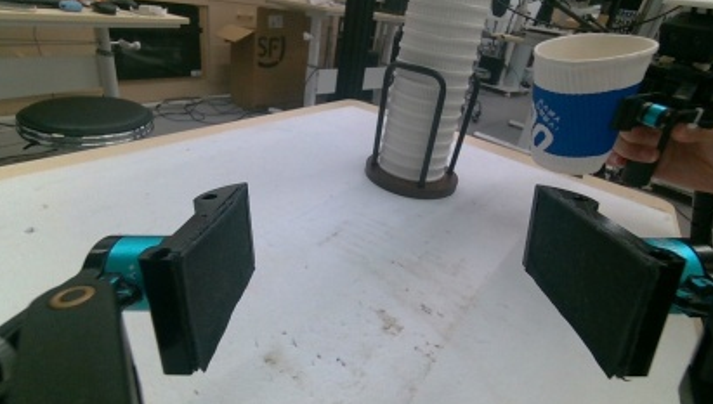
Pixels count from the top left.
depth margin point (200, 18) over point (196, 260):
2431 mm
depth margin point (132, 108) over the held cup located at (587, 103):
862 mm
depth margin point (358, 54) over point (259, 240):
1121 mm
